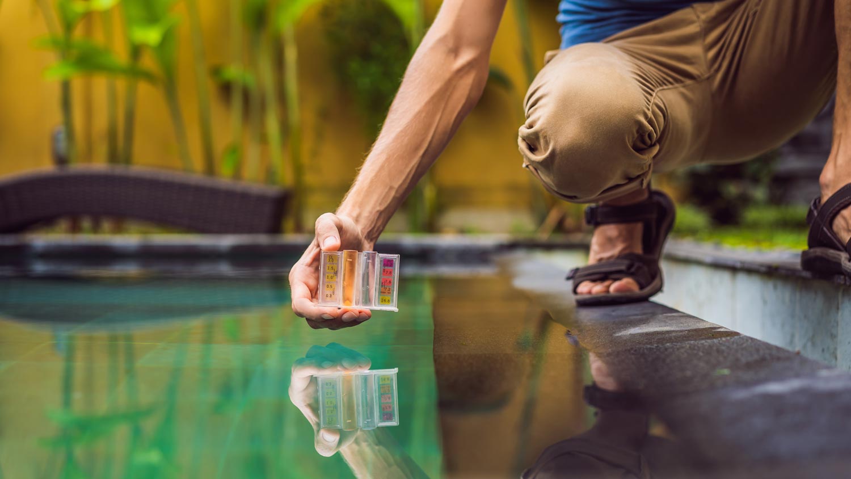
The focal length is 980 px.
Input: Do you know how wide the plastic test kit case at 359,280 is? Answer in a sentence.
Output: My estimate is 7.9 cm.
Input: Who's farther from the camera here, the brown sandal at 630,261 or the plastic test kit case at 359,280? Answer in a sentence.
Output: The brown sandal is further.
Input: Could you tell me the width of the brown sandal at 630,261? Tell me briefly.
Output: Around 12.0 cm across.
